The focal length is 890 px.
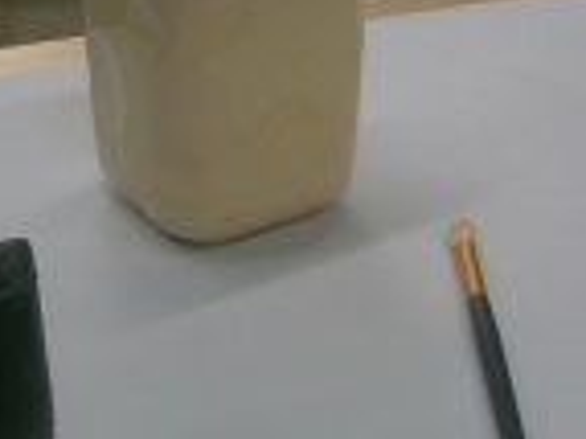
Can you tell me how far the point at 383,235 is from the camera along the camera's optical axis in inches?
13.36

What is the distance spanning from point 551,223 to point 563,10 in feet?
0.981

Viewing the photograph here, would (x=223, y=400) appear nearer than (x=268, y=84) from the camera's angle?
Yes

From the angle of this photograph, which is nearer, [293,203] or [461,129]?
[293,203]

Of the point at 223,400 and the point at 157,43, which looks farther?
the point at 157,43

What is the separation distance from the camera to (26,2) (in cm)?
156.6

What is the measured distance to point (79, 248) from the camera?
1.079 ft

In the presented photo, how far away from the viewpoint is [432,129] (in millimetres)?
423

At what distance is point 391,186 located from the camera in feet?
1.226

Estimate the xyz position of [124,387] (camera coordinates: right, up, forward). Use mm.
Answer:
(-48, -49, 265)

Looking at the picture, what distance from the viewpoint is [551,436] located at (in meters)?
0.248

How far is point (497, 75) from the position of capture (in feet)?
1.590

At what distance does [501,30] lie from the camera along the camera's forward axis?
55.3 cm

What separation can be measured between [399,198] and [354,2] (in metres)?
0.090

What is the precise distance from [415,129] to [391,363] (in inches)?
6.82

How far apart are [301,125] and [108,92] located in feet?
0.230

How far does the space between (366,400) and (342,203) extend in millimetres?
117

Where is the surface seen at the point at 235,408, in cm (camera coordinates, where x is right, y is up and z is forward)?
(-1.6, -5.4, 25.8)

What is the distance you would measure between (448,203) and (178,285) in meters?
0.120

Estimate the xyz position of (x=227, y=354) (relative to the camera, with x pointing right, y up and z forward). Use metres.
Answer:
(-0.019, -0.042, 0.278)

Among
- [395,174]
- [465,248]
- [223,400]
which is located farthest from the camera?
[395,174]

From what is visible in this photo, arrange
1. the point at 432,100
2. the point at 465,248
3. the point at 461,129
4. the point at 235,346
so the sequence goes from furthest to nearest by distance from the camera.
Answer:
1. the point at 432,100
2. the point at 461,129
3. the point at 465,248
4. the point at 235,346

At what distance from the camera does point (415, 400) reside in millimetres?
261
